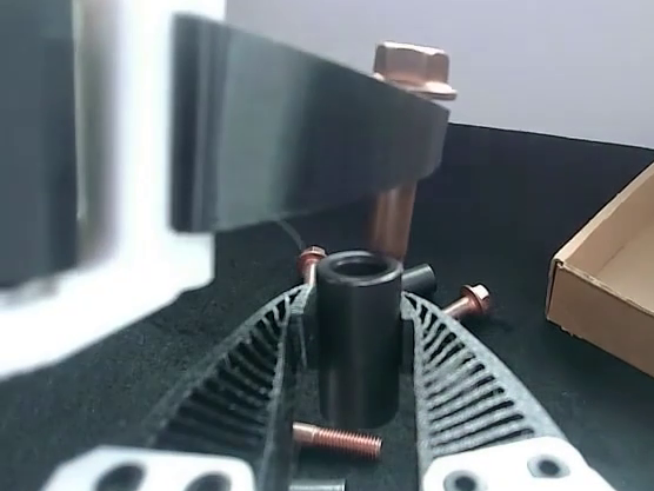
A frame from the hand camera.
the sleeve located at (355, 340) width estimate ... 0.7 in
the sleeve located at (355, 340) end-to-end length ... 1.6 in
